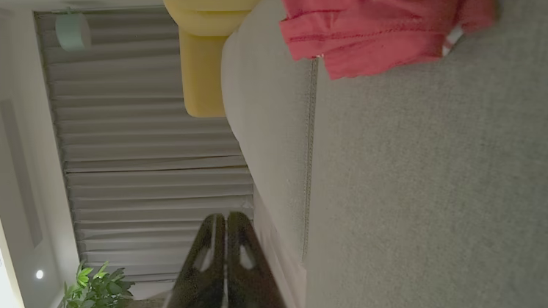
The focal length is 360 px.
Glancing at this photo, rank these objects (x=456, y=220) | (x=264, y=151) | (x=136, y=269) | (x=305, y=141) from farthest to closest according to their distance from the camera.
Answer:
(x=136, y=269) > (x=264, y=151) > (x=305, y=141) > (x=456, y=220)

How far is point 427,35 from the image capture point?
0.16 m

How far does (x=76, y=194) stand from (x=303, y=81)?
377.7cm

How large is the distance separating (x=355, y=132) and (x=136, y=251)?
13.536 ft

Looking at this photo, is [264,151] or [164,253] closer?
[264,151]

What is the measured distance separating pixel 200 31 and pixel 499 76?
2179 mm

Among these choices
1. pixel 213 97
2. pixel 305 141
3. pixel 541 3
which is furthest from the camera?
pixel 213 97

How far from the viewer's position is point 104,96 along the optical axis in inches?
136.55

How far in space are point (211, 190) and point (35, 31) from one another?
7.409 ft

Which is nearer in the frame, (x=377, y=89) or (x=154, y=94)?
(x=377, y=89)

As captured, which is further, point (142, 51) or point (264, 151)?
point (142, 51)

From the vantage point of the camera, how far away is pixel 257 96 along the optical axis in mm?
873

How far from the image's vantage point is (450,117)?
176 mm

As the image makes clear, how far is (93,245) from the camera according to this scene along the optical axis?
379.1 cm

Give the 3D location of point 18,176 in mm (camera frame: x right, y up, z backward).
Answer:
(-2466, -195, -3203)

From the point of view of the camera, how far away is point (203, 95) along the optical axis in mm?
2795

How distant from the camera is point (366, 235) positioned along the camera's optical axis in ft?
0.83

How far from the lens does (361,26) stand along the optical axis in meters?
0.17

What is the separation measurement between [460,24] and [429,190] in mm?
76

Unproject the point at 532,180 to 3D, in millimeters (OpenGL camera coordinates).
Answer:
(90, -10, -138)

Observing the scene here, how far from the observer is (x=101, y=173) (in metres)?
3.63

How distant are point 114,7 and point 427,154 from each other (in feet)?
11.99

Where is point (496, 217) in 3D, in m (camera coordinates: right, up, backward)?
(0.086, -0.025, -0.151)
